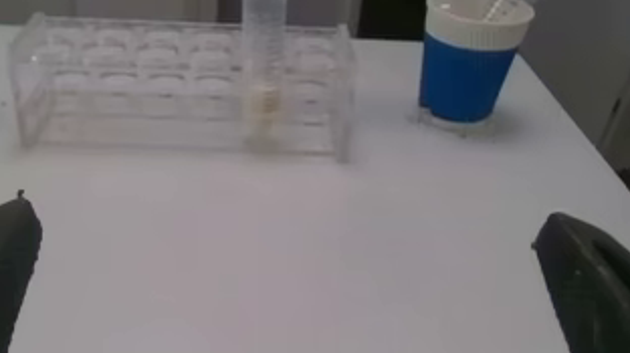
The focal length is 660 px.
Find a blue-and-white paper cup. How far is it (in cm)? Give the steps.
Pixel: (469, 45)
Edge pixels: (422, 54), (511, 60)
Span in pixels = √((511 − 422)² + (60 − 54)²) = 89 px
Physical span ≈ 6.4 cm
Depth = focal length × physical span / span in pixels = 660 × 6.4 / 89 = 47.5 cm
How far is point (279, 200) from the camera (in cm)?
43.8
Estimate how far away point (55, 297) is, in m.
0.360
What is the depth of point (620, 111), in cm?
155.3
